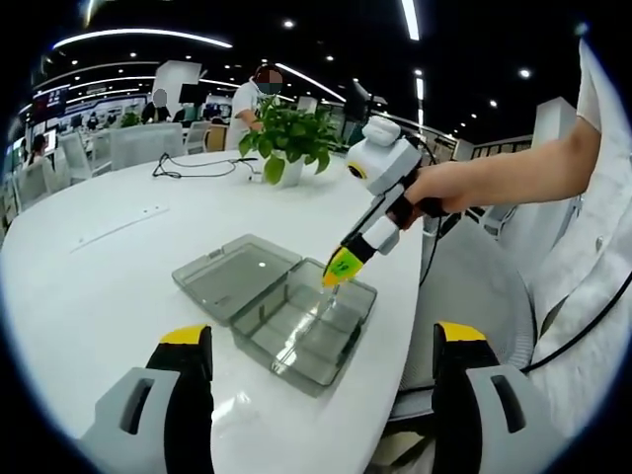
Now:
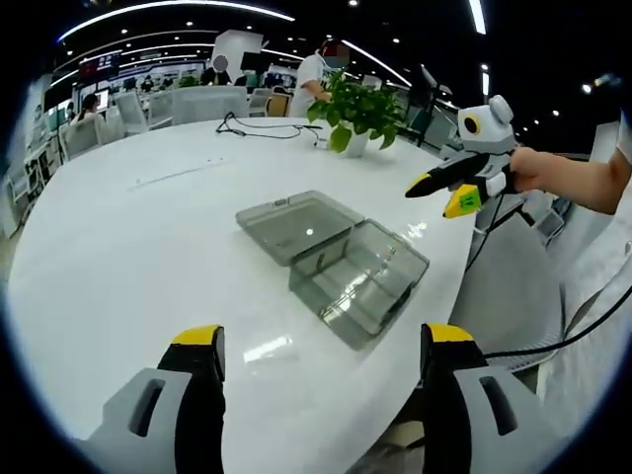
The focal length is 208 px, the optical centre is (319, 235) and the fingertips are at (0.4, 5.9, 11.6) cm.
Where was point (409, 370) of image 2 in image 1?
[374, 408]
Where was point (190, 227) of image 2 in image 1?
[131, 291]
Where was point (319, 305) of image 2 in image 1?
[267, 361]
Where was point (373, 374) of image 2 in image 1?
[337, 419]
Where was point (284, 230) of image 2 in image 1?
[222, 285]
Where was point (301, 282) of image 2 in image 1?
[244, 341]
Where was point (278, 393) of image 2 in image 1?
[247, 449]
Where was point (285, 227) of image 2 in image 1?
[223, 281]
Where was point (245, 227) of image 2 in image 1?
[183, 287]
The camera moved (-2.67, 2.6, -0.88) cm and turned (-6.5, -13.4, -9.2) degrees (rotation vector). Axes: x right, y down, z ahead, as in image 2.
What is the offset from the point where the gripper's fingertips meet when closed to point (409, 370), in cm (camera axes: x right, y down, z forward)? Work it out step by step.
Match in image 1: (374, 408)
Lens distortion: too large to triangulate
Estimated depth ≈ 18.0 cm
Right of the camera ≈ 9.9 cm
Down from the camera ≈ 15.1 cm
Offset = (right, down, depth) - fingertips = (9.9, 15.1, 18.0) - (0.4, 5.9, 11.6) = (9.5, 9.2, 6.4) cm
Between the fingers? no
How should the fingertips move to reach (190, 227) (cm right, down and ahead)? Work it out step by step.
Match in image 1: (131, 291)
Lens distortion: too large to triangulate
Estimated depth ≈ 27.2 cm
Right of the camera ≈ -19.7 cm
Down from the camera ≈ -1.2 cm
Offset = (right, down, depth) - fingertips = (-19.7, -1.2, 27.2) - (0.4, 5.9, 11.6) = (-20.1, -7.1, 15.6) cm
Between the fingers? no
